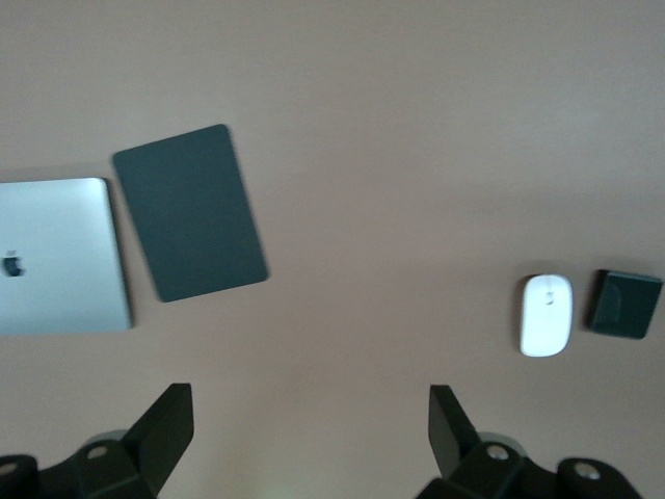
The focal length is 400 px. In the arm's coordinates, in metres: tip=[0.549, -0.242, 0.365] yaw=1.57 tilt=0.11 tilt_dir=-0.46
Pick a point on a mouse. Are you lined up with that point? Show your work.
Mouse: at (546, 314)
Where the gripper would land: (341, 249)
Gap right in the picture ≈ 0.259 m
Gap up in the picture ≈ -0.083 m
Picture right, in the arm's axes = (cos(yaw), sin(yaw)) = (cos(1.57), sin(1.57)) = (0.001, 1.000)
Picture up, in the arm's axes = (-sin(yaw), cos(yaw)) = (-1.000, 0.001)
Move = gap right × picture right + gap up × picture up = 0.259 × (0.001, 1.000) + (-0.083) × (-1.000, 0.001) = (0.083, 0.259) m
Target = tip + move = (0.549, -0.242) + (0.083, 0.259) = (0.632, 0.017) m
Length of the move = √(0.083² + 0.259²) = 0.272 m
Lined up (within 0.02 m)? 0.272 ≥ 0.02, so no
